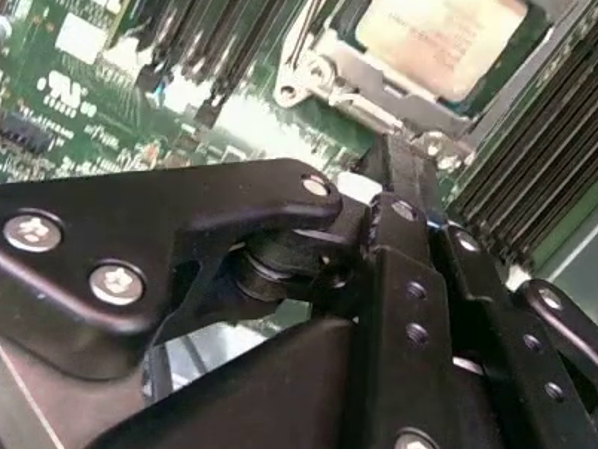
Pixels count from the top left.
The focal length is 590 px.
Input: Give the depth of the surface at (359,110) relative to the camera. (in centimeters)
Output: The surface at (359,110) sits about 20 cm away.
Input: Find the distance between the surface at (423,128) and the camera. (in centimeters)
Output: Close to 20 cm.
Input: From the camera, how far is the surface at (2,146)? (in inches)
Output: I'd say 9 in.
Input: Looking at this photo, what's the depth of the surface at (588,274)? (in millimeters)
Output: It's 202 mm away.
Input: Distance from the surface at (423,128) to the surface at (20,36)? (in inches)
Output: Best guess: 5 in.
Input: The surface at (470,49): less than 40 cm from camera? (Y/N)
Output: Y.
